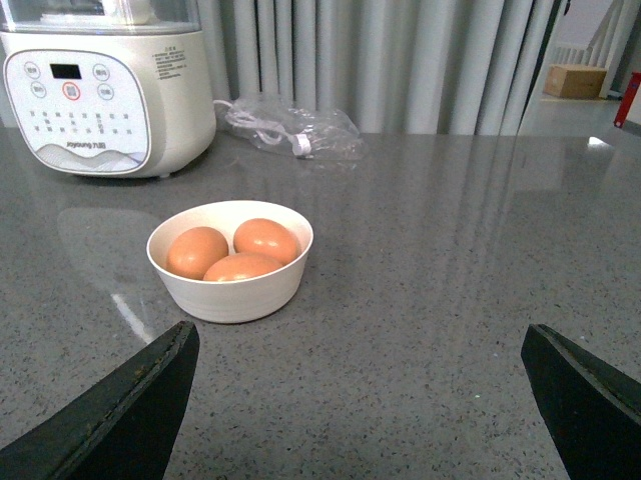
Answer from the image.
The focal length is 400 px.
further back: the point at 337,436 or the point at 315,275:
the point at 315,275
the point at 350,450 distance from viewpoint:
20 cm
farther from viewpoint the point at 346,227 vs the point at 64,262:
the point at 346,227
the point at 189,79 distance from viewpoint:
47 cm
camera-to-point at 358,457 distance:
20 cm
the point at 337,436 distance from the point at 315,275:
15 cm
